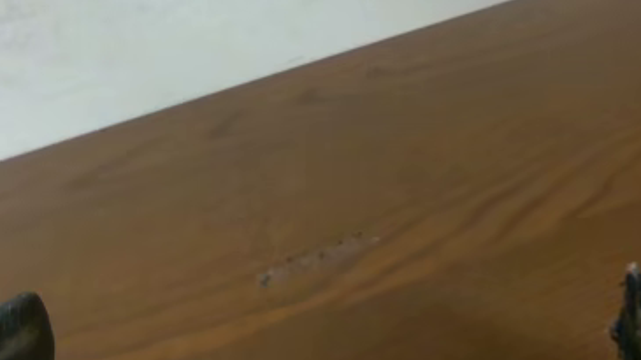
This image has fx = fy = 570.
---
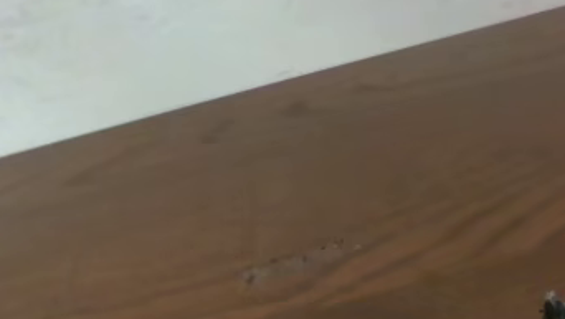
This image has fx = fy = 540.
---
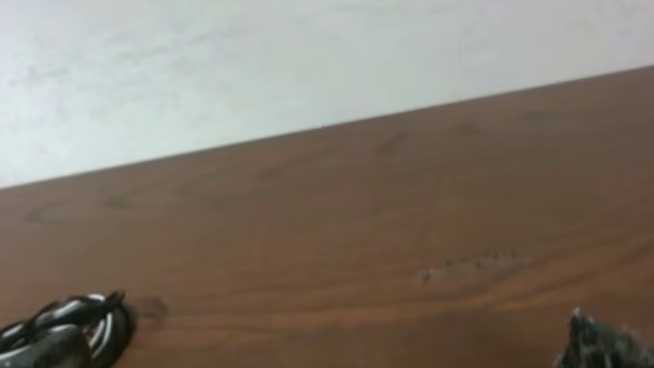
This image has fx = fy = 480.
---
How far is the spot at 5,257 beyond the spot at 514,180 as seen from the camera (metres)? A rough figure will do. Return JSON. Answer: {"answer_m": 0.07}
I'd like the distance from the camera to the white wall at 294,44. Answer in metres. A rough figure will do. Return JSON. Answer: {"answer_m": 0.55}
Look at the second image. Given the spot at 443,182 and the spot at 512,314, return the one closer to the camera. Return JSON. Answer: {"answer": "spot at 512,314"}
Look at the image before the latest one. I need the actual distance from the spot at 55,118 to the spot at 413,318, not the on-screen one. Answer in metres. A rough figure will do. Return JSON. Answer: {"answer_m": 0.44}
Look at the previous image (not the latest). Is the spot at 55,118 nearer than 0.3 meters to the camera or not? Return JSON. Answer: {"answer": false}
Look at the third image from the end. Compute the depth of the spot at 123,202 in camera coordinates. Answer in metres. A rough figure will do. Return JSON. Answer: {"answer_m": 0.46}
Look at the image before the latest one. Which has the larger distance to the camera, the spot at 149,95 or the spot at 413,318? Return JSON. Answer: {"answer": "spot at 149,95"}
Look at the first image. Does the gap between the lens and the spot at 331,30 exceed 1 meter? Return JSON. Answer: {"answer": false}
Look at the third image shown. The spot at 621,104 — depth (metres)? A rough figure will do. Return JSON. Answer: {"answer_m": 0.50}
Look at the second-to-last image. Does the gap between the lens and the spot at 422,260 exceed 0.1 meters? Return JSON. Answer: {"answer": true}
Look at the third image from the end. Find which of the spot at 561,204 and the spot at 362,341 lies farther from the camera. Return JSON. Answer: {"answer": "spot at 561,204"}
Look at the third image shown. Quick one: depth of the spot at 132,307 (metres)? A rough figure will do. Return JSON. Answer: {"answer_m": 0.38}
